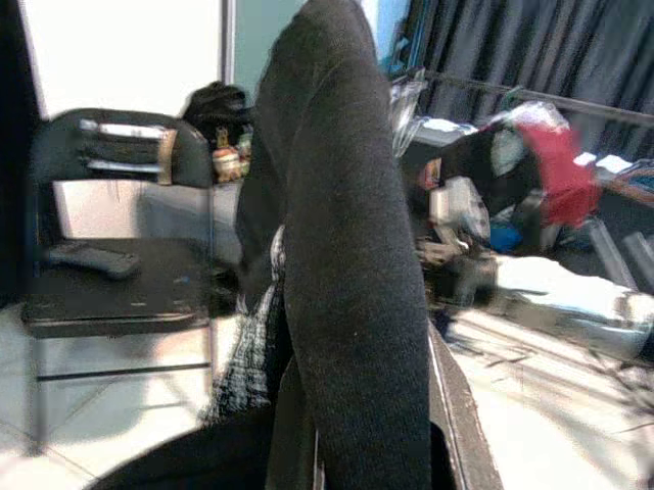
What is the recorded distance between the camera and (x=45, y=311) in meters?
0.847

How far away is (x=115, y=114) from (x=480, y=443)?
1114 mm

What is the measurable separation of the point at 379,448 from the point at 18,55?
1.256 meters

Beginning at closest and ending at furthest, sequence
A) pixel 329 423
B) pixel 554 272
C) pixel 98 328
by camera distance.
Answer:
pixel 329 423 → pixel 554 272 → pixel 98 328

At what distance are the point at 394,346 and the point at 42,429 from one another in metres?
1.200

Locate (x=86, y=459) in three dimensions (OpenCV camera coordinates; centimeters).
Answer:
(-54.4, 48.3, 92.3)

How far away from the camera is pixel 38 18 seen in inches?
37.36

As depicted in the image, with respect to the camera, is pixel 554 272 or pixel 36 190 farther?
pixel 36 190

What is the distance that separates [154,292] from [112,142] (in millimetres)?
380

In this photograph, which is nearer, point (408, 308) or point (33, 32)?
point (408, 308)

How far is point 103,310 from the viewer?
0.843m

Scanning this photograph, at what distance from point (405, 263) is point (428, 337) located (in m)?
0.013

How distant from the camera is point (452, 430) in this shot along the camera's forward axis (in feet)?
0.205

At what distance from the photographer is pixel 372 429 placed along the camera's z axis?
6.1cm

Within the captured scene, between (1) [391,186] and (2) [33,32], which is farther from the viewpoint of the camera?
(2) [33,32]

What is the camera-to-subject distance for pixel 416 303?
0.222 feet

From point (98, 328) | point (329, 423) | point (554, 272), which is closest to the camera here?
point (329, 423)

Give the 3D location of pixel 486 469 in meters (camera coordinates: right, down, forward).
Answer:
(0.023, 0.033, 0.061)

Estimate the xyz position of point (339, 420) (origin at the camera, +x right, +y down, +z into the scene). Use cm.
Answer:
(0.2, 2.7, 6.2)

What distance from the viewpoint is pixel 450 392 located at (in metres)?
0.068

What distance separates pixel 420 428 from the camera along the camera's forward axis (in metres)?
0.062

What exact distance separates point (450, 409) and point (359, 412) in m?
0.015

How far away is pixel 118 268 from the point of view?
91.1 centimetres
